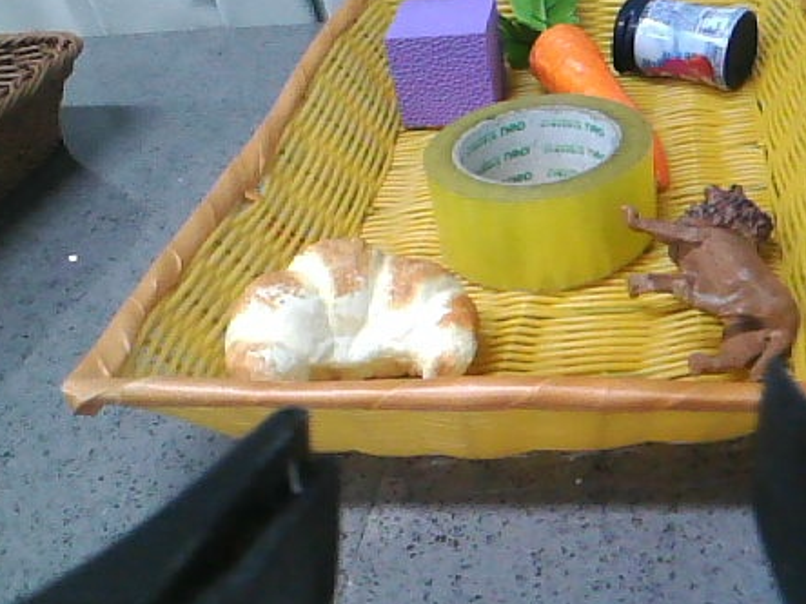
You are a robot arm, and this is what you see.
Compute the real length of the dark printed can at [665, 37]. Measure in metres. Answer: About 0.087 metres
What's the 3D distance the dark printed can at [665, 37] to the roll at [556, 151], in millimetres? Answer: About 118 millimetres
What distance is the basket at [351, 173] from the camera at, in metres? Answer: About 0.497 metres
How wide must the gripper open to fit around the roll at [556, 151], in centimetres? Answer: About 10.4 centimetres
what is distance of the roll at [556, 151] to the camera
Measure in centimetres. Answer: About 47.5 centimetres
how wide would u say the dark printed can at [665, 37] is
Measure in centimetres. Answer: About 4.4 centimetres
